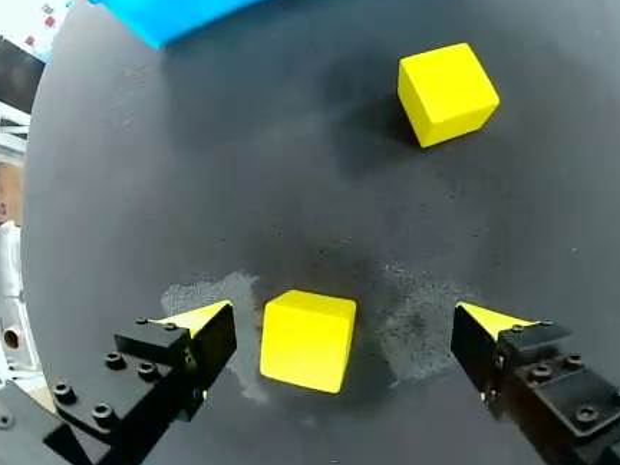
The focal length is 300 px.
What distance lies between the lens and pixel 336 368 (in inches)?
3.87

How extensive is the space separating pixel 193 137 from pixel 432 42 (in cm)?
13.8

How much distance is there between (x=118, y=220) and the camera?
0.162m

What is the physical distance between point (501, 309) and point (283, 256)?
0.333 ft

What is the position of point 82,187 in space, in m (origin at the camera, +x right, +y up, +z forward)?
(-0.168, 0.026, 0.174)

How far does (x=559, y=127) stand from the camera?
0.107 metres

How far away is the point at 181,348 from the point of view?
0.074 meters

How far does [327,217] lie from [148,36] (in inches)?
6.53

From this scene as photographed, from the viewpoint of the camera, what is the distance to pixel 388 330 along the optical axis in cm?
12.3

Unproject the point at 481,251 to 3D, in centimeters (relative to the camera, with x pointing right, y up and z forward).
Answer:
(7.3, -1.0, 11.6)

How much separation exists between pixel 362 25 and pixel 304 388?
0.615 ft

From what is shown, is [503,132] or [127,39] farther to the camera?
[127,39]

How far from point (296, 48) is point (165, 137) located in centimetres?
9.0

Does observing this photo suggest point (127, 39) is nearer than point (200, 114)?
No

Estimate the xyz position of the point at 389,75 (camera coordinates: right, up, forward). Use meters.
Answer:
(0.038, 0.076, 0.128)

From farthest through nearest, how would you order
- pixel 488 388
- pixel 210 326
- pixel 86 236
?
pixel 86 236, pixel 210 326, pixel 488 388

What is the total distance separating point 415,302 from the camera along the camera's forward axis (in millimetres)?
121

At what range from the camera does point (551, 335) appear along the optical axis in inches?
2.37

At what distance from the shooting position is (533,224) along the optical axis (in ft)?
0.361

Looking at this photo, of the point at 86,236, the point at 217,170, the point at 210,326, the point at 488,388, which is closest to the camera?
the point at 488,388

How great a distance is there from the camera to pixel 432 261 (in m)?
0.120

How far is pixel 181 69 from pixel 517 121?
19.4cm

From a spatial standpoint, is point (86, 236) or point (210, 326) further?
point (86, 236)
